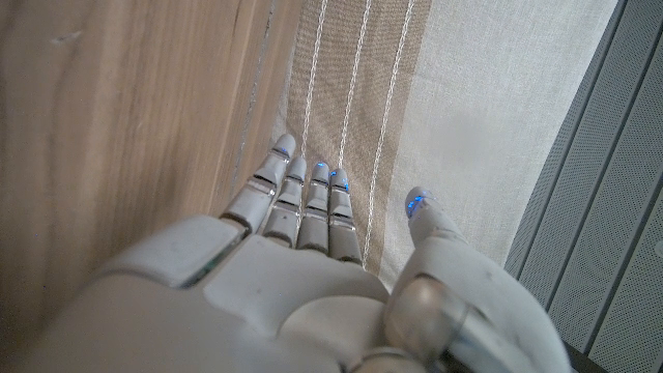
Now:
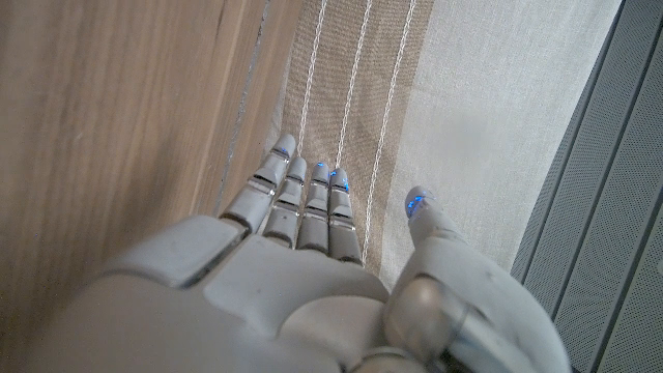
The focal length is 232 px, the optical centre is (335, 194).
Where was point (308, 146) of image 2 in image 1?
[313, 135]
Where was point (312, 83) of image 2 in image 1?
[316, 71]
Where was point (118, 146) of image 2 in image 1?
[163, 133]
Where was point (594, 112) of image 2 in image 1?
[599, 95]
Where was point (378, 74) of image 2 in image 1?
[380, 61]
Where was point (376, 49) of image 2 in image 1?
[378, 36]
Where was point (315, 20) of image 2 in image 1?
[318, 8]
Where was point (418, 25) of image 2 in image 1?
[420, 11]
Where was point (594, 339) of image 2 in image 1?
[590, 317]
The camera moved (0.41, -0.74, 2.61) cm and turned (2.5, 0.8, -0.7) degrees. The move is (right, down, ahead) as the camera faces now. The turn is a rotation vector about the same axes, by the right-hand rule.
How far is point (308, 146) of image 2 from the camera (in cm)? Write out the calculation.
Match in image 1: (313, 135)
Lens distortion: small
Corrected for the turn = (313, 135) rotated by (-2.5, -0.8, 0.7) degrees = (311, 145)
Disparity in x = 311 - 308 = 3 px, too small to triangulate
Depth by eye ≈ 58.9 cm
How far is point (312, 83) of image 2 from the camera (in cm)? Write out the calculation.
Match in image 1: (316, 71)
Lens distortion: small, but non-square pixels can throw off triangulation
Depth by eye ≈ 56.9 cm
